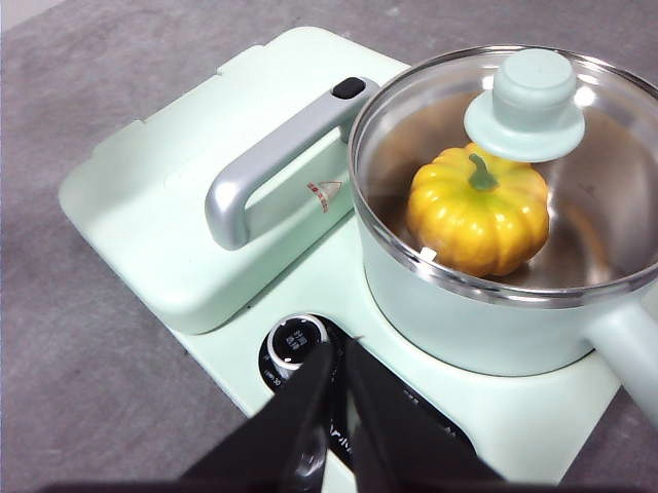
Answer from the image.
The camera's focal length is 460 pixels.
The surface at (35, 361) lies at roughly 13.6 inches from the camera.
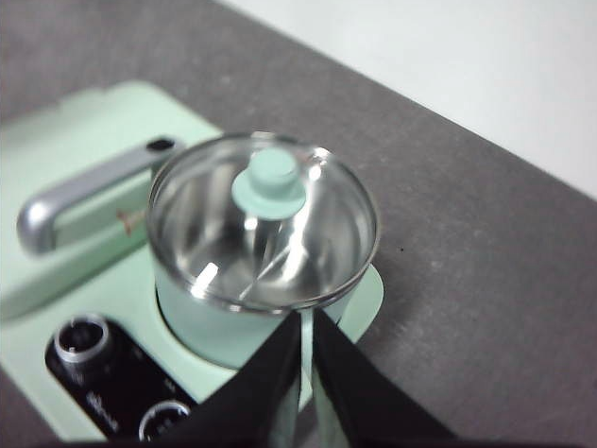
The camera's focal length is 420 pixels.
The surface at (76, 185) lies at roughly 12.0 inches from the camera.
